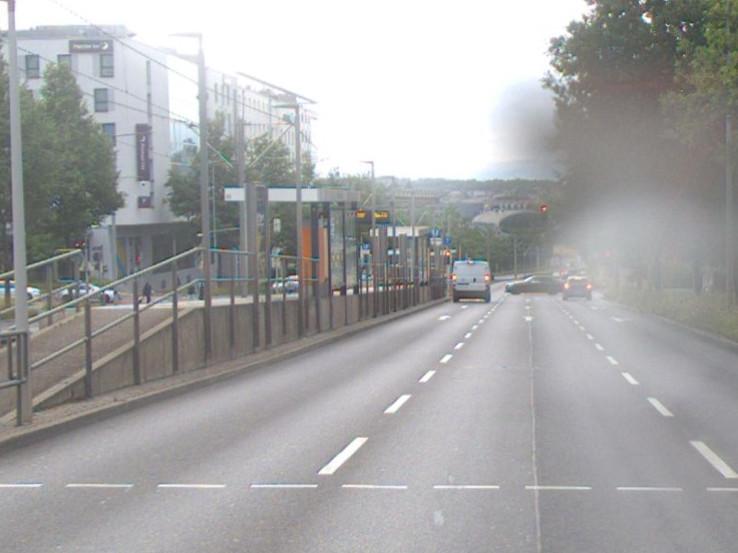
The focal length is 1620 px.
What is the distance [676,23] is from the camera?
4380 cm

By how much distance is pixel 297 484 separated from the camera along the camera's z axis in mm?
12583

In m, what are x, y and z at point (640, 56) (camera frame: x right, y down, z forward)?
(8.02, -6.25, 47.51)

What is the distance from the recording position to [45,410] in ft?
59.3

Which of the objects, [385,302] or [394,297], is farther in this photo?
[394,297]

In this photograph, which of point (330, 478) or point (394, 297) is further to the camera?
point (394, 297)

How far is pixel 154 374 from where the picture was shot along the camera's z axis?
2317 cm

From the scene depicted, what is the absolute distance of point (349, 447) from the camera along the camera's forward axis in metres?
15.1

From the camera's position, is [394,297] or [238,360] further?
[394,297]

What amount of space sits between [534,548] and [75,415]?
357 inches

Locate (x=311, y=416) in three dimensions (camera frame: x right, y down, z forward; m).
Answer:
(-0.65, 1.52, 18.73)

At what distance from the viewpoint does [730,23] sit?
4486 cm

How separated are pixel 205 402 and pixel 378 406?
2.29m

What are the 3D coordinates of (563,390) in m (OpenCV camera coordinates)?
(2.75, 1.55, 22.94)

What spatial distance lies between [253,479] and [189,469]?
74 centimetres

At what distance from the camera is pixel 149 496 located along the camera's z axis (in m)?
12.0

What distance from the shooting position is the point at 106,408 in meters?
18.4

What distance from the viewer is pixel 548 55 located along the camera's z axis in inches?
1916

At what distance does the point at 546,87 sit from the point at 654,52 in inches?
135

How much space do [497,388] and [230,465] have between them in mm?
10334

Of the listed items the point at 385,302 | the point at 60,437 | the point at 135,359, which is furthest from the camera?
the point at 385,302

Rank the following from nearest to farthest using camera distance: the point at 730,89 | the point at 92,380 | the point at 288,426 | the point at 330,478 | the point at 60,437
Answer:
the point at 330,478 < the point at 60,437 < the point at 288,426 < the point at 92,380 < the point at 730,89

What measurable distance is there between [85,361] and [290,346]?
13.4 metres
